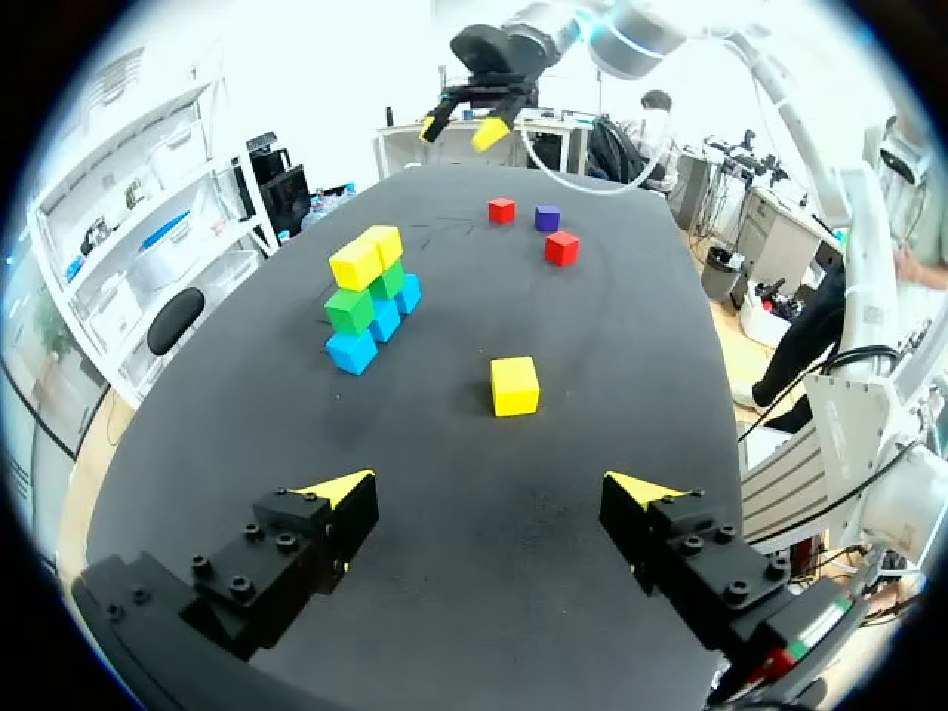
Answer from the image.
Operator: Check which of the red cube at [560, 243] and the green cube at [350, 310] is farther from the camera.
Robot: Between the green cube at [350, 310] and the red cube at [560, 243], the one that lies farther from the camera is the red cube.
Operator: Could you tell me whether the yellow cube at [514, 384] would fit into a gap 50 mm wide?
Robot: yes
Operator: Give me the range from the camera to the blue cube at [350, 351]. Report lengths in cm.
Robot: From the lens, the blue cube at [350, 351] is about 23.8 cm away.
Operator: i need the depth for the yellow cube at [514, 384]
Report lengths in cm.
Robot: In this image, the depth of the yellow cube at [514, 384] is roughly 21.1 cm.
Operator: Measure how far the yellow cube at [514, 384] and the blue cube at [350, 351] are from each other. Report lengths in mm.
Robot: A string stretched from the yellow cube at [514, 384] to the blue cube at [350, 351] would measure 135 mm.
